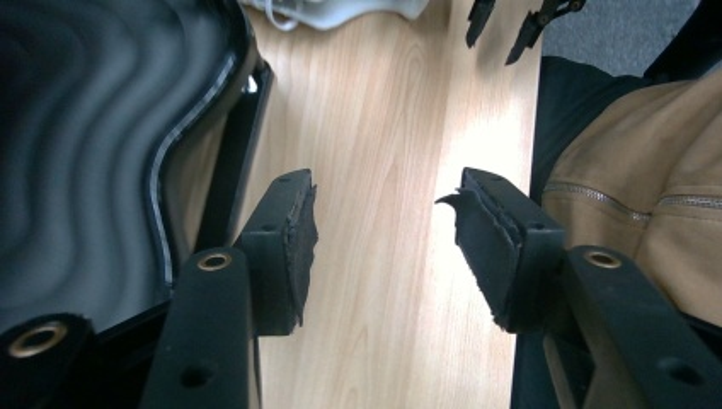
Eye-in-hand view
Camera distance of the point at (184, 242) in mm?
231 mm
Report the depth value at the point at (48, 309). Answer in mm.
212 mm
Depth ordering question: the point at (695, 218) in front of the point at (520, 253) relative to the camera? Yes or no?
No
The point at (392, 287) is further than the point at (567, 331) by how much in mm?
237 mm
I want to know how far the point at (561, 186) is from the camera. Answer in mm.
362 mm
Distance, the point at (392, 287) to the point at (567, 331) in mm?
242 mm
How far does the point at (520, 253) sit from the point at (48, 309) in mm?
258 mm
